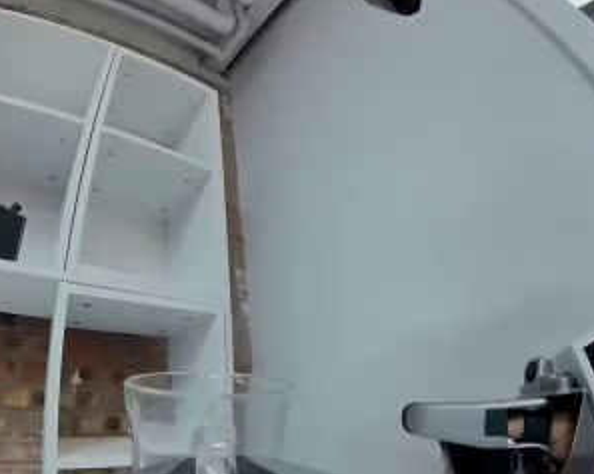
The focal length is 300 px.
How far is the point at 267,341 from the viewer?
90.0cm

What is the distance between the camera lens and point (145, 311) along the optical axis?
17.76 inches

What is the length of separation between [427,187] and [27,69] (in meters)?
1.041

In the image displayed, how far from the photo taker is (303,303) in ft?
2.847

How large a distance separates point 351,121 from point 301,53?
0.522 m

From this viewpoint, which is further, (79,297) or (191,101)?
(191,101)

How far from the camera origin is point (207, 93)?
837 mm

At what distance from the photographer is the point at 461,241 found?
0.671m

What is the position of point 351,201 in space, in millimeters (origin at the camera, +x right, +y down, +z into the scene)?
(150, -101, 889)

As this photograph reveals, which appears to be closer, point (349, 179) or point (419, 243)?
point (419, 243)

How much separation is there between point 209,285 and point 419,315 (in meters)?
0.461

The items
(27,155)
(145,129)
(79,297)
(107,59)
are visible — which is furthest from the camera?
(145,129)

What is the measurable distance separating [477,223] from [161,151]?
0.681 metres

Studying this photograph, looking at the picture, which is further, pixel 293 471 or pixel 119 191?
pixel 119 191

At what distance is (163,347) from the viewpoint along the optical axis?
70.2cm

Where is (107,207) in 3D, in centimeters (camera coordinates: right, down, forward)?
(-47.5, -9.8, 68.5)

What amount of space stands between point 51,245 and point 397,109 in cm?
96.4

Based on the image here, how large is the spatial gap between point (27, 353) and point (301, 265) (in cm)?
76.9

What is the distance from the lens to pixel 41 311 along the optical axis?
1.413 feet

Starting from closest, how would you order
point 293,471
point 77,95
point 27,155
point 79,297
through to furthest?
point 293,471
point 79,297
point 27,155
point 77,95

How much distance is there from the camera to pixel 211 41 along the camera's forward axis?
1.339 metres

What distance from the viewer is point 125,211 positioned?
0.717m

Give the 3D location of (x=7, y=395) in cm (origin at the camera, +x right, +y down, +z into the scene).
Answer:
(-58.4, 30.3, 37.3)
